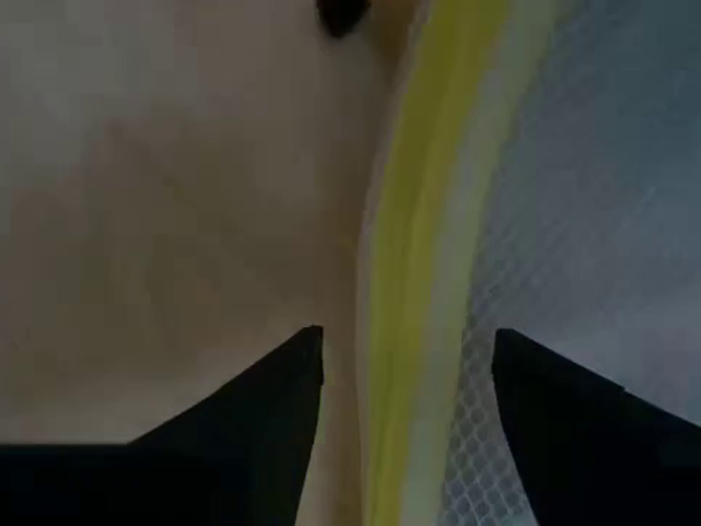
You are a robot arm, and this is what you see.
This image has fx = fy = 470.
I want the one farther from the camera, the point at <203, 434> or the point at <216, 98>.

the point at <216, 98>

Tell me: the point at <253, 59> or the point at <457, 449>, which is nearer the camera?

the point at <253, 59>

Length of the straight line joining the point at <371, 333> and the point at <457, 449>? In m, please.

0.049m

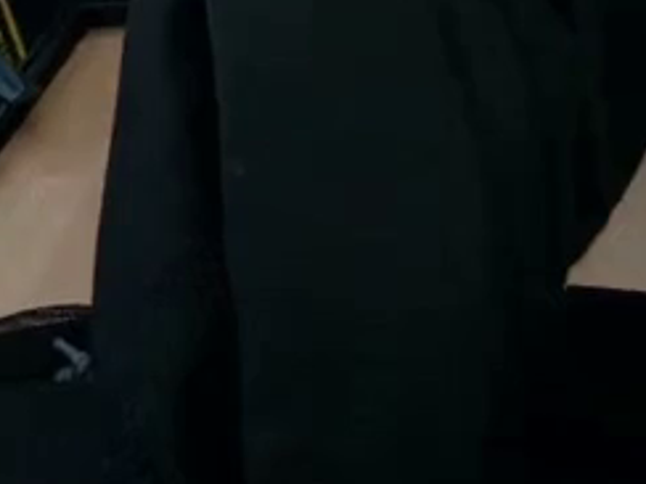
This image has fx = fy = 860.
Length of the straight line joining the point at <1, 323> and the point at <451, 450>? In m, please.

0.370m

